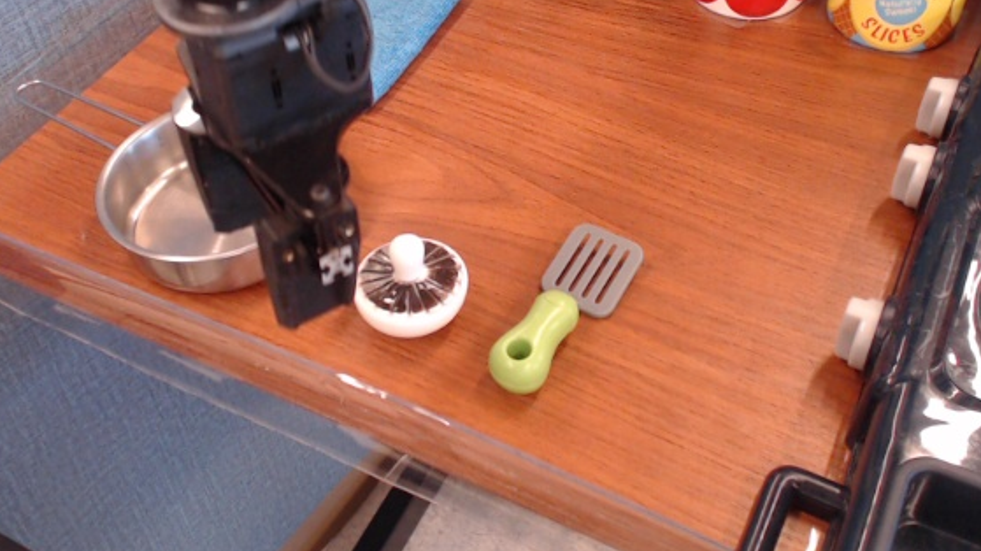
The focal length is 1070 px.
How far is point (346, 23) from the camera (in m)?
0.31
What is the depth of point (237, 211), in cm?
37.9
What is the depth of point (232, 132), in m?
0.31
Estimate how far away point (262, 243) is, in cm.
31.9
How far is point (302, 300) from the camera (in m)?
0.34
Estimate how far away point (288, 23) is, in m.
0.30
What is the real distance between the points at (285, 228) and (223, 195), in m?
0.07
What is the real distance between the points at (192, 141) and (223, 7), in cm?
7.8
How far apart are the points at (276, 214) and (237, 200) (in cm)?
7.0
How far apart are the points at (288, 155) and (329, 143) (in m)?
0.01
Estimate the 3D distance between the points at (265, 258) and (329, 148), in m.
0.04
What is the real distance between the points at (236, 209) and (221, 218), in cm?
0.6
